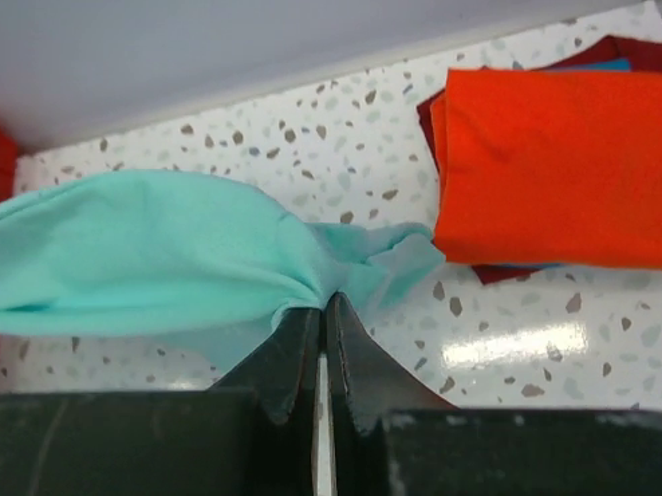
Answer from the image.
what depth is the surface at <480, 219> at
The surface at <480, 219> sits about 50.1 centimetres away.
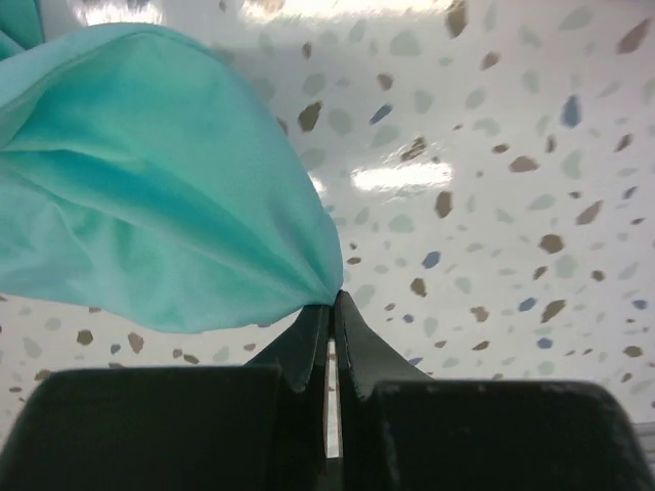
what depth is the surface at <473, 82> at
The surface at <473, 82> sits about 25.7 centimetres away.
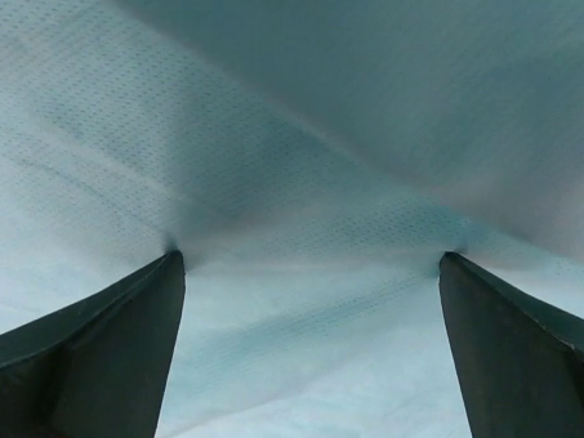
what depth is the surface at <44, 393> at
The surface at <44, 393> sits about 7.5 centimetres away.
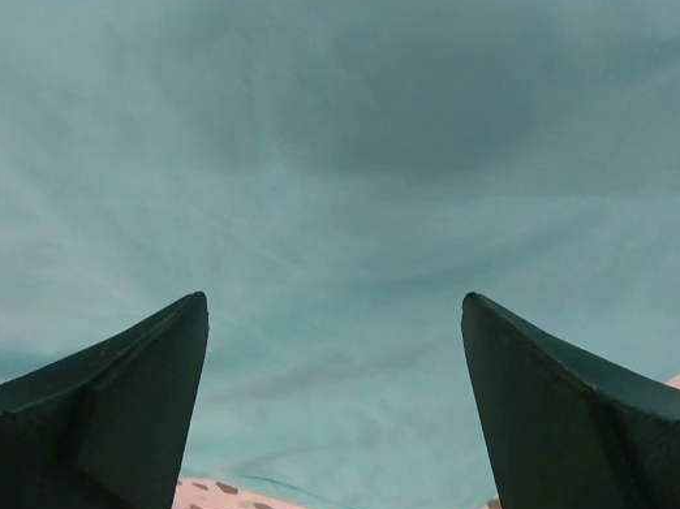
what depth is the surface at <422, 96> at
The surface at <422, 96> sits about 16.0 centimetres away.
